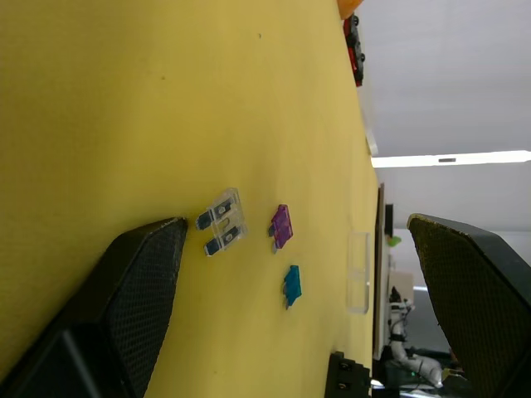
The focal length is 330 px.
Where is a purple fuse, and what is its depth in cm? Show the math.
Pixel: (280, 230)
Edge pixels: (276, 211), (283, 246)
Size in the image = sqrt((283 - 276)^2 + (246 - 211)^2) = 36 px
Actual size: about 1.9 cm
Distance from the camera = focal length * actual size / size in the image = 330 * 1.9 / 36 = 17.4 cm
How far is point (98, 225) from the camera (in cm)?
6.7
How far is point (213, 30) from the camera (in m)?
0.11
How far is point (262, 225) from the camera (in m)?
0.15
